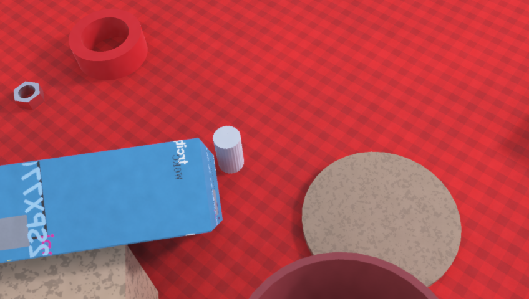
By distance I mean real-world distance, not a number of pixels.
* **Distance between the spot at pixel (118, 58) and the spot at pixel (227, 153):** 10.8 cm
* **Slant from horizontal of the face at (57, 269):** 0 deg
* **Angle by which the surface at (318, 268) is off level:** 80 deg
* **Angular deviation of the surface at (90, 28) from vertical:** 0 deg
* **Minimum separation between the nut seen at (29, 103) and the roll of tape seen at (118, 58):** 2.9 cm
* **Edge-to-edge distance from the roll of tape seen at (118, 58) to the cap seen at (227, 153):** 9.3 cm
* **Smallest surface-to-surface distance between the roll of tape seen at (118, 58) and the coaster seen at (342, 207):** 14.7 cm
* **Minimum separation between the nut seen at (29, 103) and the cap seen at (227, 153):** 12.7 cm
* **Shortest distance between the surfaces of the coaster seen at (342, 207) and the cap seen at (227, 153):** 4.2 cm
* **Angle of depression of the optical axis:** 57 deg
